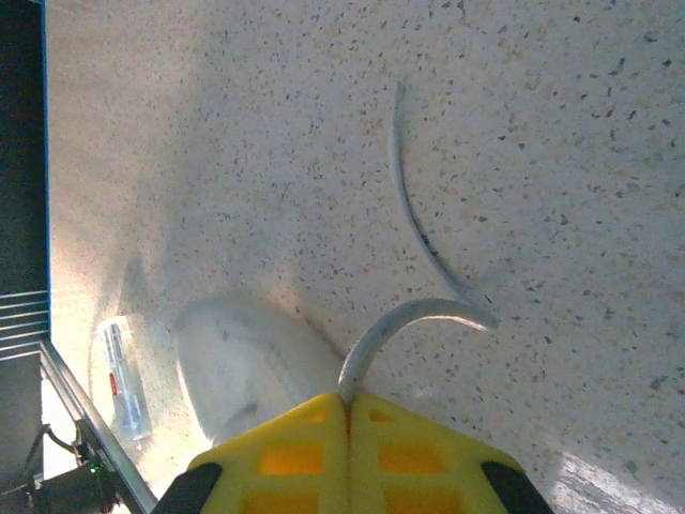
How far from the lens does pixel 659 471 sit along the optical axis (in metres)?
0.138

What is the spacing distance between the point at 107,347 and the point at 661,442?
0.463 metres

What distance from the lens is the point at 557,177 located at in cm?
15.1

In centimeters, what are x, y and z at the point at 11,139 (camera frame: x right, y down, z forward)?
(-48.3, -17.7, 60.2)

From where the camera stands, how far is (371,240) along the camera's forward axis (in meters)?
0.210

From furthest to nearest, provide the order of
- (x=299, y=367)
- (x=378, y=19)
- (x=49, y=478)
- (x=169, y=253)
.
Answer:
(x=49, y=478) > (x=169, y=253) > (x=299, y=367) > (x=378, y=19)

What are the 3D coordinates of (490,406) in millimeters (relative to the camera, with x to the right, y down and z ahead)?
(62, 61, 175)

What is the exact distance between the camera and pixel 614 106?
0.449 feet

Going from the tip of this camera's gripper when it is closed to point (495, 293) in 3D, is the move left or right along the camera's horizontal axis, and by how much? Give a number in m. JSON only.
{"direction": "right", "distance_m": 0.060}

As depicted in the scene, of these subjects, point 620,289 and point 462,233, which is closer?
point 620,289

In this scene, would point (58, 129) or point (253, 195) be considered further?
point (58, 129)

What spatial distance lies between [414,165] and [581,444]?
13.0cm

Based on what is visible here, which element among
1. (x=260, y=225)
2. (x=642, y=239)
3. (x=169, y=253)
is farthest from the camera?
(x=169, y=253)

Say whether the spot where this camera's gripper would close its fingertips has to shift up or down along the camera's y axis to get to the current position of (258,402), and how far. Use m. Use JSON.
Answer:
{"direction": "down", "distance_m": 0.061}

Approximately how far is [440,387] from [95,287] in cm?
46.0

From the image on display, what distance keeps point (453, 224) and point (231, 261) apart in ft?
0.566

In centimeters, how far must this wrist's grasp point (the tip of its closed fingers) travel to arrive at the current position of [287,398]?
17.4

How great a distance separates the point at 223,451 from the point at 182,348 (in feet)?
1.033

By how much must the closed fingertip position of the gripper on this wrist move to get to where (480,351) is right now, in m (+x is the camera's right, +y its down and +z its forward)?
(0.056, 0.004, 0.084)

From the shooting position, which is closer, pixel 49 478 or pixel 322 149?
pixel 322 149

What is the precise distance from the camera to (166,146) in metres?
0.346

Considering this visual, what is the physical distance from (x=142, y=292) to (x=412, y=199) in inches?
12.44

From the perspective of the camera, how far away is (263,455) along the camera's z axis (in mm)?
69

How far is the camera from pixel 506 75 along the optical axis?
0.159 m

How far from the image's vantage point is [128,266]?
423 mm

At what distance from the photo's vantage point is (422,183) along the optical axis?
0.188m

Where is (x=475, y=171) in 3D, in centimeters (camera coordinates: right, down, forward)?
(5.4, -3.7, 17.1)
